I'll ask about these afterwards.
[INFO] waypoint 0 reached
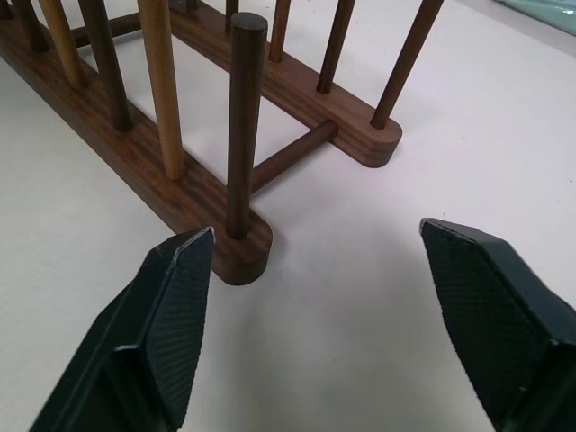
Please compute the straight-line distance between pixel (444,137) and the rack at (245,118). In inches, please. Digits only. 5.9
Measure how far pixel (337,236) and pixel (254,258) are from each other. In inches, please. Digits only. 1.6
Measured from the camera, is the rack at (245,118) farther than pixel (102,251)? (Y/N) N
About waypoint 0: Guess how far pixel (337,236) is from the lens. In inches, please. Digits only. 5.9
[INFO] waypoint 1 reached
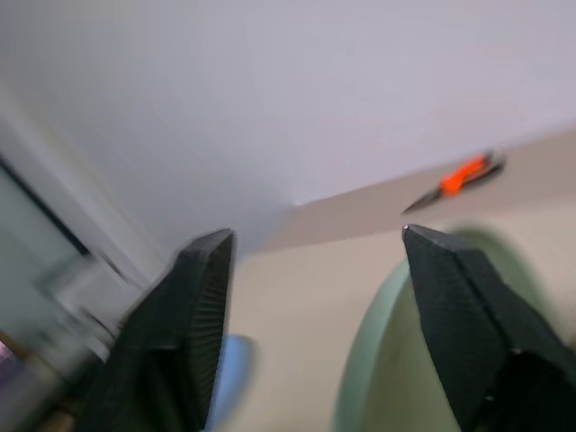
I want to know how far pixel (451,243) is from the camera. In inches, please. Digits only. 3.1
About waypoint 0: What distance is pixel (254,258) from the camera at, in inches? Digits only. 5.0
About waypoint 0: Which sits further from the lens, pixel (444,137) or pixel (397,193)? pixel (444,137)
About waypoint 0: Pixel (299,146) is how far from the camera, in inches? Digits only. 6.7
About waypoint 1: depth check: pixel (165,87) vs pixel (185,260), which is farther pixel (165,87)
